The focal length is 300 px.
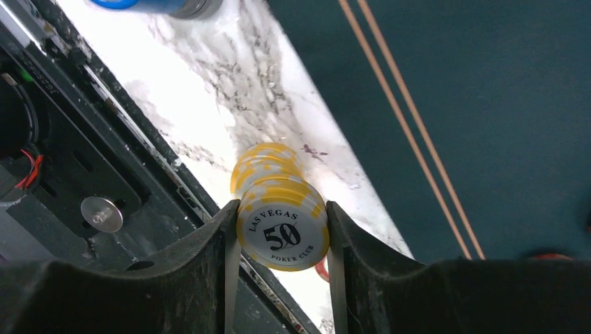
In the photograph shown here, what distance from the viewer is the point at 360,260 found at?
76 mm

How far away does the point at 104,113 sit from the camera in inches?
7.28

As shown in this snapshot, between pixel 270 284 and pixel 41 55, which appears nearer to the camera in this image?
pixel 41 55

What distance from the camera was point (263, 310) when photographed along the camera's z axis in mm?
245

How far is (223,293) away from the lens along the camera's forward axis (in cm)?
10.4

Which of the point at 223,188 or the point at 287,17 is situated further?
the point at 223,188

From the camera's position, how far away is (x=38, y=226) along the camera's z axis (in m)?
0.228

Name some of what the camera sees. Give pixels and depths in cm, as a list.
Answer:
- marble strip (231, 83): 16.4 cm

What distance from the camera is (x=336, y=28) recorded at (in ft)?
0.476

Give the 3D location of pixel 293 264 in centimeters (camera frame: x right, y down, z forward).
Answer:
(-0.2, 4.1, 12.8)

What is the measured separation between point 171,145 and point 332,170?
100mm

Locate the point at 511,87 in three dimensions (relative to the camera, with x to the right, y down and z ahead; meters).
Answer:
(0.105, -0.040, 0.146)

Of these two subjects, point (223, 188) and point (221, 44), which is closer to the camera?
point (221, 44)

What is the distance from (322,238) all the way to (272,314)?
157 mm

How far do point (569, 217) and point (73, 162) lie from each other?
304 millimetres

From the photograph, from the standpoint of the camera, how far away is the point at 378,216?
0.189m

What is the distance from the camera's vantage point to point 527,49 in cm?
13.8

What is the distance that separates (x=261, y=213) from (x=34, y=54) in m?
0.166
